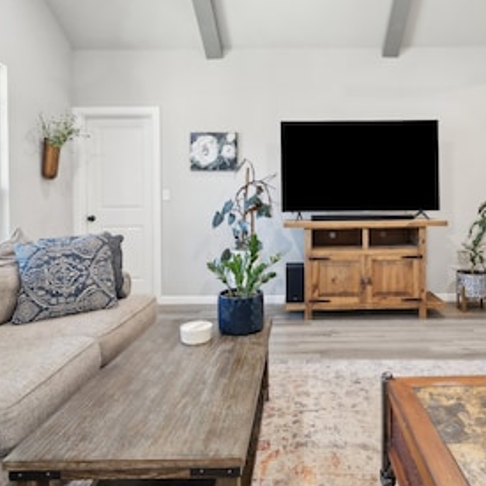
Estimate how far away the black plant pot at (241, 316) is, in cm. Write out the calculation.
Opposite edges: (217, 313), (265, 313)
Physical size ≈ 22.5 cm
Size in pixels = 265 - 217 = 48 px
Focal length ≈ 440 px
Distance = focal length × physical size / size in pixels = 440 × 22.5 / 48 = 206.2 cm
